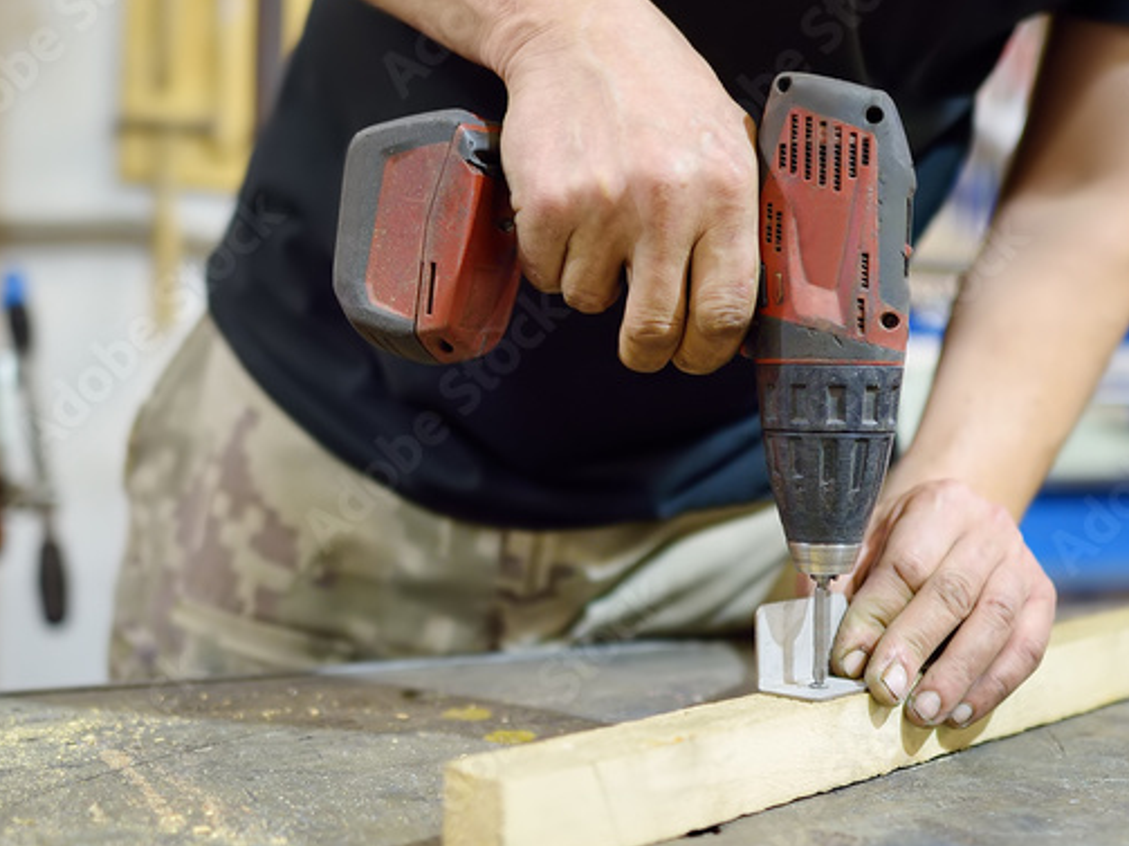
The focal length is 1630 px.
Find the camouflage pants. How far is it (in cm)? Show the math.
Location: (375, 555)
Edges: (133, 521), (779, 595)
Apparent size = sqrt((779 - 133)^2 + (595 - 521)^2) = 650 px
Physical size: about 35.5 cm
Distance from the camera = focal length * physical size / apparent size = 1630 * 35.5 / 650 = 89.0 cm
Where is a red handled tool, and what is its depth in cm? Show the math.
Location: (800, 322)
Edges: (342, 196), (907, 348)
Apparent size = sqrt((907 - 342)^2 + (348 - 196)^2) = 585 px
Physical size: about 22.1 cm
Distance from the camera = focal length * physical size / apparent size = 1630 * 22.1 / 585 = 61.6 cm
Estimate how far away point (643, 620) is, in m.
0.921
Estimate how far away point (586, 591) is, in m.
0.897
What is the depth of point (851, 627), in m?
0.661
